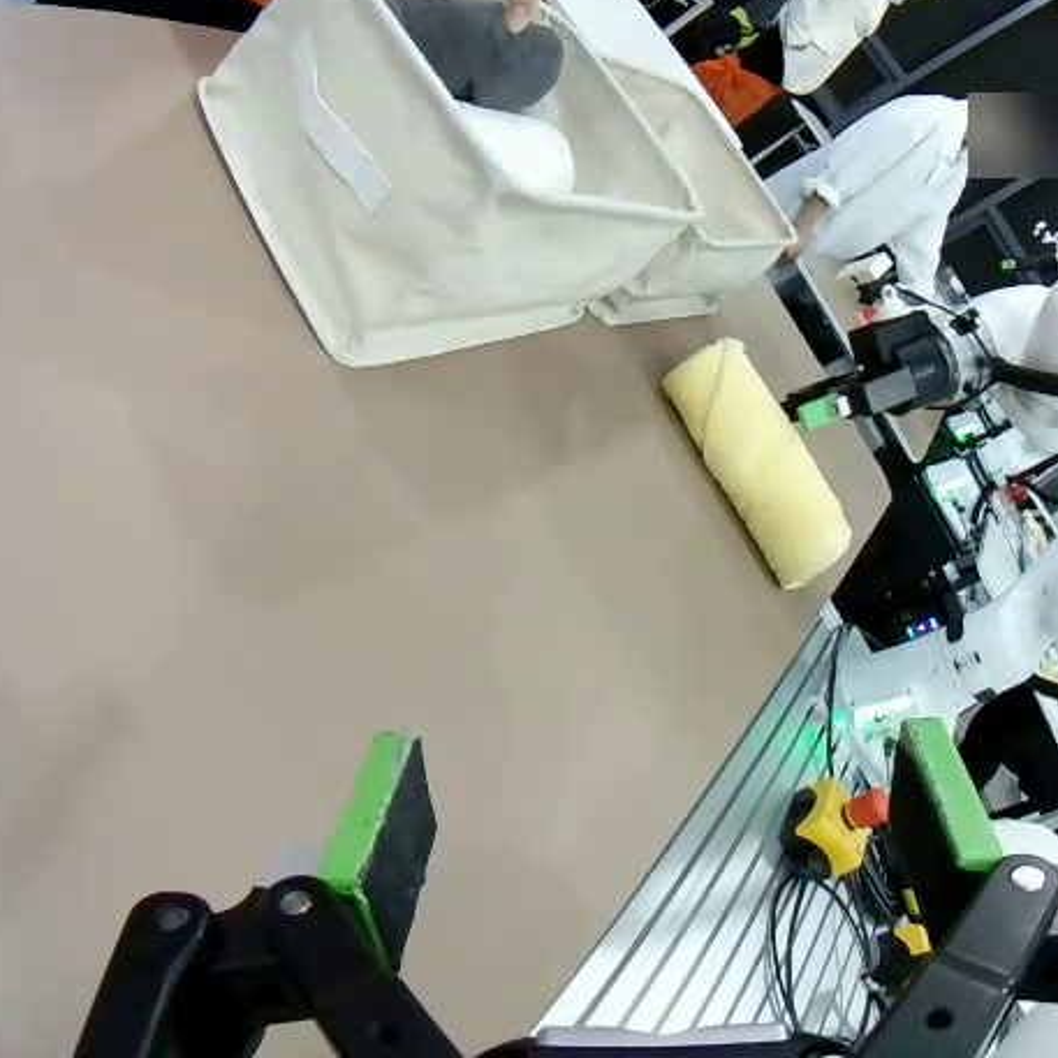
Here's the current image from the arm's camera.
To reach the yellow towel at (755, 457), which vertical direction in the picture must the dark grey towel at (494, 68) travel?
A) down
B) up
A) down
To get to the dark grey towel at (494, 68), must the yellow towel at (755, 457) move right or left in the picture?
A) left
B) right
A) left
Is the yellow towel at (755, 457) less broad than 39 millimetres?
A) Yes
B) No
B) No
